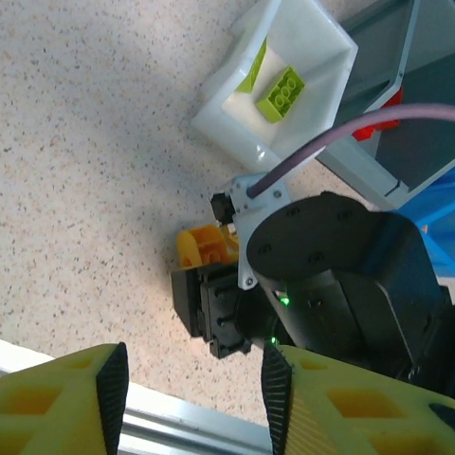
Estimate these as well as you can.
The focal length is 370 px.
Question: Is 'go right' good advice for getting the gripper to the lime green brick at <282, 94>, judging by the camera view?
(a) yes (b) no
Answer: (a) yes

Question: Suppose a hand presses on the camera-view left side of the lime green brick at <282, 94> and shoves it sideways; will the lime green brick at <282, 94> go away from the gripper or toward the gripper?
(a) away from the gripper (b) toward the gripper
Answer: (a) away from the gripper

